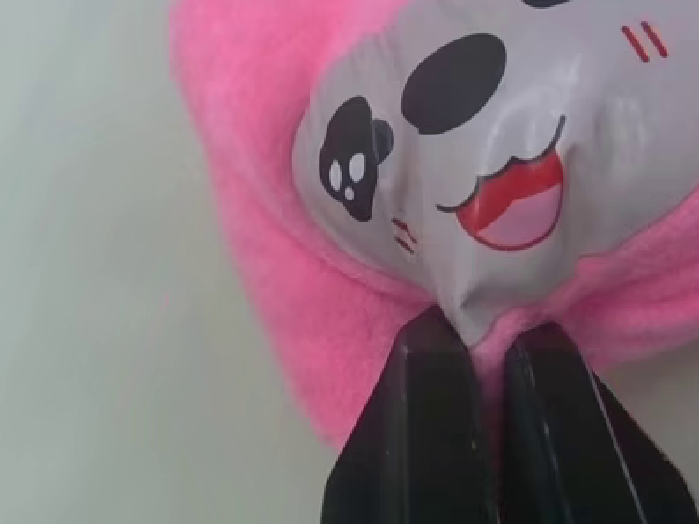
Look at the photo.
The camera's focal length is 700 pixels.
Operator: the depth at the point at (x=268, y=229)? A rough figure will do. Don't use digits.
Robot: four inches
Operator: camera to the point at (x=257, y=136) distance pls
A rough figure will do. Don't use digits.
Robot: four inches
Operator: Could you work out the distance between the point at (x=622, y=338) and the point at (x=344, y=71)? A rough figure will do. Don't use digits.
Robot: two inches
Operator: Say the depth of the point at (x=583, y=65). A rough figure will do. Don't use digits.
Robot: three inches
